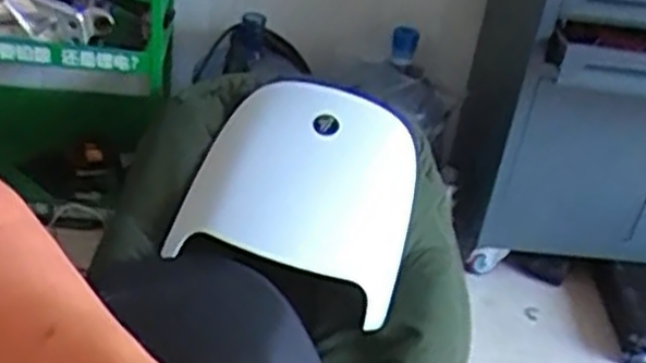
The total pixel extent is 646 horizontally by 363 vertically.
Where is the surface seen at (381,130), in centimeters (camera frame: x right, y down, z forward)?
(10.2, -8.9, 149.8)

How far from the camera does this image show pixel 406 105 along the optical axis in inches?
68.44

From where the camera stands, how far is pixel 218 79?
1.67 m

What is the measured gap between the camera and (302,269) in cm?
141.2

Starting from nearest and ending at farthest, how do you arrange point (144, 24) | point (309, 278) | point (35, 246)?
point (35, 246), point (309, 278), point (144, 24)

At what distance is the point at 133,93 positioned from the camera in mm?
1778

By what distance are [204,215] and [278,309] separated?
265mm

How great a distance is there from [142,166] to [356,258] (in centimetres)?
43.3

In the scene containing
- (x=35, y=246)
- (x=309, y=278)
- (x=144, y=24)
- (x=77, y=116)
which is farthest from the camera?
(x=77, y=116)

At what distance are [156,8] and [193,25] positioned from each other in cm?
31.9

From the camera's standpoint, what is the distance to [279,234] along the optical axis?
1.43 m

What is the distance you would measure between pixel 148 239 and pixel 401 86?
1.994 feet

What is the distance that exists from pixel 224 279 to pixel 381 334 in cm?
27.6

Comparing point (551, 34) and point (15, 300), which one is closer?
point (15, 300)

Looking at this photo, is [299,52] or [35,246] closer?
[35,246]

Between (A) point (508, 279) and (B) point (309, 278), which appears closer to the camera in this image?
(B) point (309, 278)

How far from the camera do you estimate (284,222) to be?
1.45 metres

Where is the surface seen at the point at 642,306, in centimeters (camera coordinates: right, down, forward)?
(64.1, 25.2, 173.6)

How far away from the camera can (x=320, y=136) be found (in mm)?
1489

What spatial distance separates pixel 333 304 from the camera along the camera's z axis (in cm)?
144.6

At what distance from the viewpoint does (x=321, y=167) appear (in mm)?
1477

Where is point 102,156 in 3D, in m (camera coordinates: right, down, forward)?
(-0.464, -0.053, 1.804)

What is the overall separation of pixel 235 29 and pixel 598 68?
694mm
